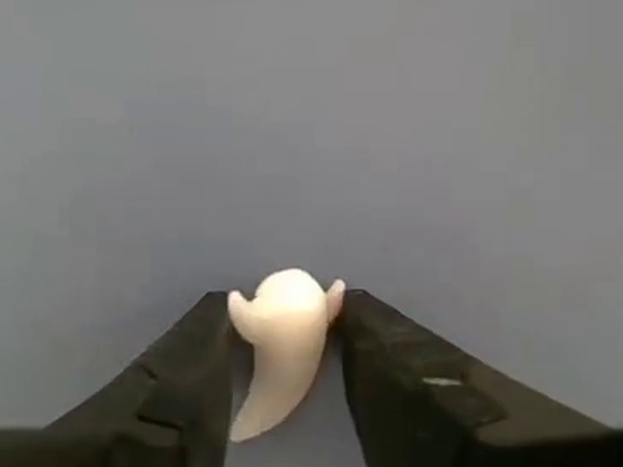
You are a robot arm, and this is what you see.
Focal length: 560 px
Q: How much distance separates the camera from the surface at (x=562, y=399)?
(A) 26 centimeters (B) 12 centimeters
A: B
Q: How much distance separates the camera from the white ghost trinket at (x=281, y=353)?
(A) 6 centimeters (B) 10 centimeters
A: B
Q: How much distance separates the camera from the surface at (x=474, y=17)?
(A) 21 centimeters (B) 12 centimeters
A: B
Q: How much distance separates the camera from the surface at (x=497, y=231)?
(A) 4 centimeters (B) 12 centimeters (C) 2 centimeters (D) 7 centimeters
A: B
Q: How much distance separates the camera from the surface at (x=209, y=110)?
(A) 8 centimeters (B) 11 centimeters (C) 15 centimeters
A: B
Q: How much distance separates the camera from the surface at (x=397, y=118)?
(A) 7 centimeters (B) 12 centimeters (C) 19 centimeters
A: B
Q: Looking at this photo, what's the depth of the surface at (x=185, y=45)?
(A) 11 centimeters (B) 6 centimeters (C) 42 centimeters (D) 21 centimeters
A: A
